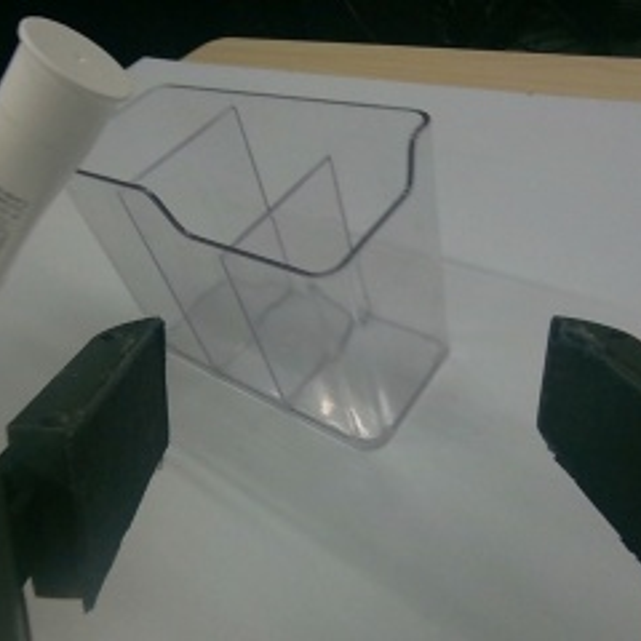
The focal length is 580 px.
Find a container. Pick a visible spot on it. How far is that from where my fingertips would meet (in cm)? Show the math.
Where the fingertips would meet: at (346, 353), depth ~ 11.2 cm
Container: at (377, 268), depth ~ 16.6 cm
Forward = object depth - fingertip depth = 16.6 - 11.2 = 5.4 cm
Right of the fingertips ~ 1.3 cm
Down from the fingertips ~ -2.1 cm
Total distance = sqrt(forward**2 + right**2 + down**2) = sqrt(5.4**2 + 1.3**2 + (-2.1)**2) = 5.9 cm
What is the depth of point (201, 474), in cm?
22.2
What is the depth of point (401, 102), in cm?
39.1
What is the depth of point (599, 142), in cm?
30.6
